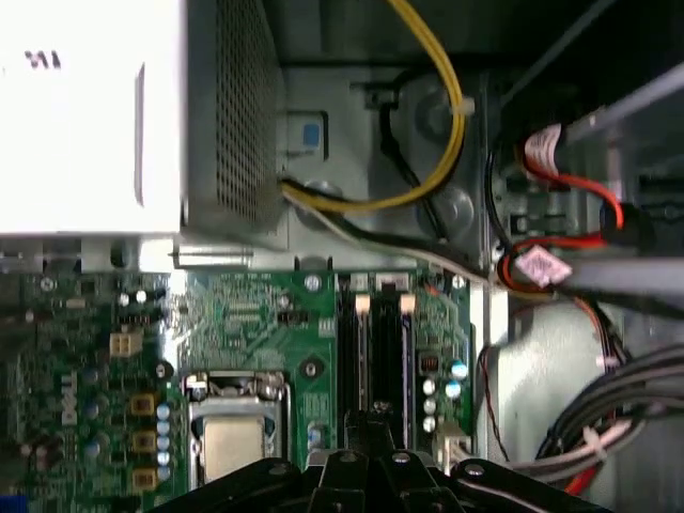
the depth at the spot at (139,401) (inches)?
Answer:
About 8.1 in.
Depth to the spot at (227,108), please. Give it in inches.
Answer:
It's about 4.0 in away.
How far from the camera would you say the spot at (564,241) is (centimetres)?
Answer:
Its depth is about 16.3 cm.
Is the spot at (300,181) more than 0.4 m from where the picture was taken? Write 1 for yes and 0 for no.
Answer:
0
